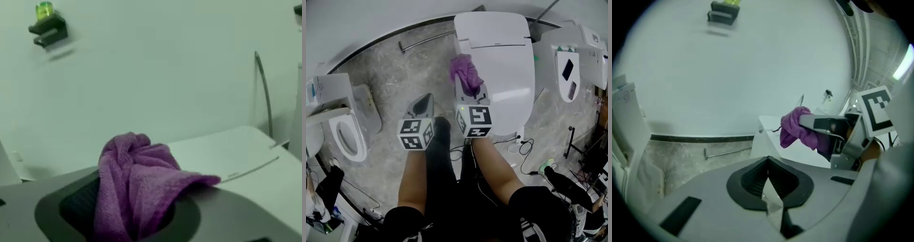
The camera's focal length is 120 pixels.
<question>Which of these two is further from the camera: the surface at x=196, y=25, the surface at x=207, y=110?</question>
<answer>surface at x=207, y=110</answer>
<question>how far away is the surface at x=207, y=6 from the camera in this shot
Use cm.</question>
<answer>46.0</answer>
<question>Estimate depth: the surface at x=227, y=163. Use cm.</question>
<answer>33.4</answer>
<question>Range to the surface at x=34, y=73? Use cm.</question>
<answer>47.2</answer>
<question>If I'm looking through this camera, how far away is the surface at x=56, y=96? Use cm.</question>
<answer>54.1</answer>
